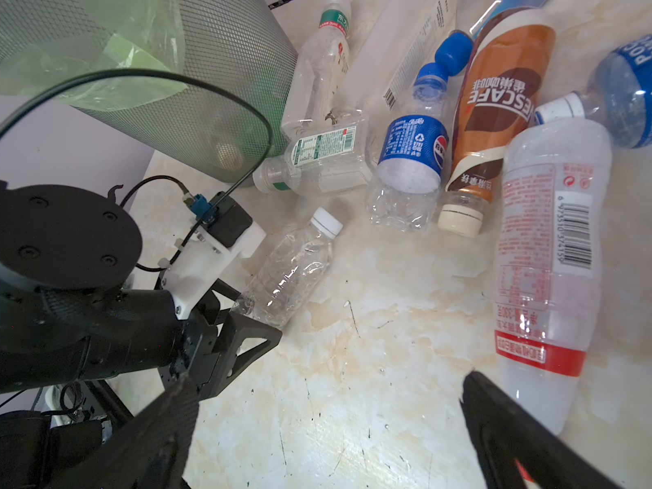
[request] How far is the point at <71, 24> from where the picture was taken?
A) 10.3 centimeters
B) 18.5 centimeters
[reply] B
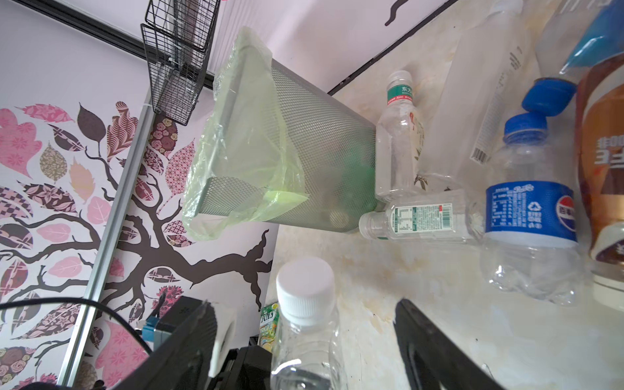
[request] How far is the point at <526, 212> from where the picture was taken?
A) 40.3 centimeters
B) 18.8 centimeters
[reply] B
